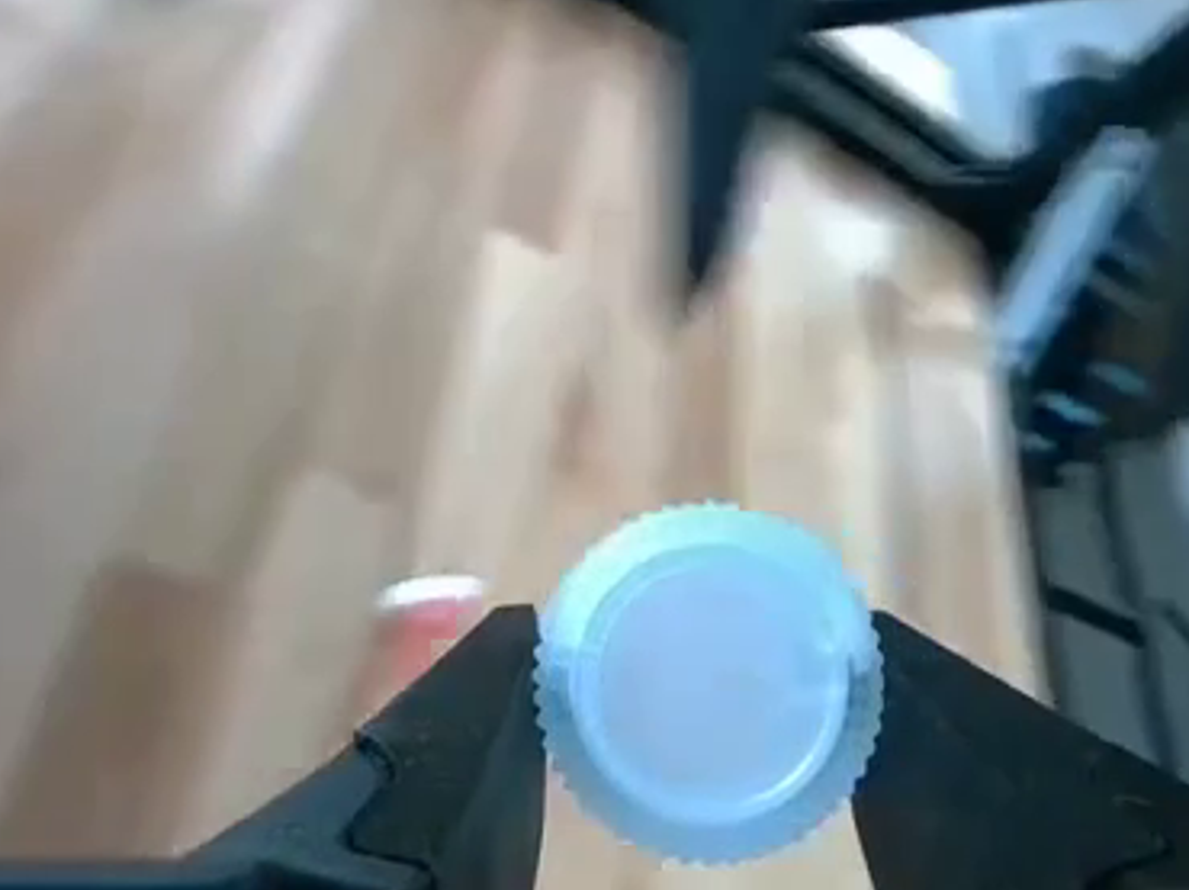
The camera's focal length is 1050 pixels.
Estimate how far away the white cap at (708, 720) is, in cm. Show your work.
Actual size ≈ 3.2 cm
Edge pixels: (708, 506), (708, 859)
Size in pixels = 859 − 506 = 353 px
Distance = focal length × actual size ÷ size in pixels = 1050 × 3.2 ÷ 353 = 9.5 cm
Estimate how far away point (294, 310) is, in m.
0.36
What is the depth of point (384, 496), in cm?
34.4
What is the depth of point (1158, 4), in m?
0.55
